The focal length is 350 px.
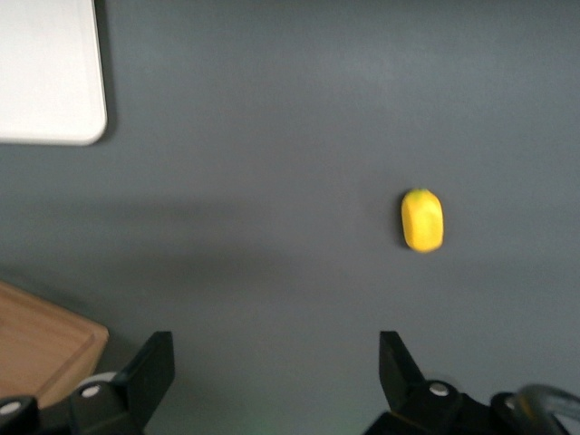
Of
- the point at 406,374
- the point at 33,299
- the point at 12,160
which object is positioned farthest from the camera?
the point at 33,299

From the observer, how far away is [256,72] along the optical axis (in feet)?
1.357

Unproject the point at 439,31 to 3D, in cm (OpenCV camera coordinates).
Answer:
(16.9, -21.8, 40.4)

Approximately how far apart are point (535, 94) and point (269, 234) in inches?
14.77

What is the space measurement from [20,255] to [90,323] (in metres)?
0.133

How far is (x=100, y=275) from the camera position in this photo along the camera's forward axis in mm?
485

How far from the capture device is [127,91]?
0.418 metres

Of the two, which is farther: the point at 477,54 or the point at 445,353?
the point at 445,353

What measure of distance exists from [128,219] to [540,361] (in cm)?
64.5

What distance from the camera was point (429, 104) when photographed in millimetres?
427

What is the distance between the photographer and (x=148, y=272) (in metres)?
0.484

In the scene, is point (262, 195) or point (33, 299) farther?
point (33, 299)

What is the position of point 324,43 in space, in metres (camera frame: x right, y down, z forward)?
(0.036, -0.204, 0.406)

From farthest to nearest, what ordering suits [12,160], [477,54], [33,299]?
[33,299] > [12,160] > [477,54]

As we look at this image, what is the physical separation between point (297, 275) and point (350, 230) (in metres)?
0.096

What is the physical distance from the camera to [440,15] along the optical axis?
39.9 centimetres

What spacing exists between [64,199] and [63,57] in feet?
0.572

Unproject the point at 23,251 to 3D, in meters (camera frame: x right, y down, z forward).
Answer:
(-0.371, 0.046, 0.474)

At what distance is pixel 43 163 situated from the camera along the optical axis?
441 mm

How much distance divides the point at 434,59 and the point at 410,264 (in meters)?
0.264

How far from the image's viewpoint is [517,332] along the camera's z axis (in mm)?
520

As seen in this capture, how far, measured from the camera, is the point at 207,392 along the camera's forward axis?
542mm

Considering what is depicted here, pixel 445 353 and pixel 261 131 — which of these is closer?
pixel 261 131
